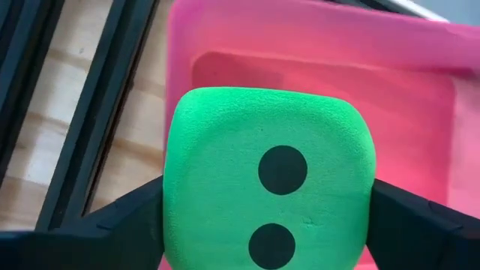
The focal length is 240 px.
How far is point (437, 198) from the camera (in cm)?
21.9
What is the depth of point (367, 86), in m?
0.201
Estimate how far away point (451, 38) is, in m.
0.149
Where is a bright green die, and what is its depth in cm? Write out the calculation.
Pixel: (270, 179)
Opposite edges: (164, 178), (373, 178)
Size in pixels = 373 - 164 = 209 px
Physical size: about 7.3 cm
Distance = focal length * physical size / size in pixels = 240 * 7.3 / 209 = 8.4 cm
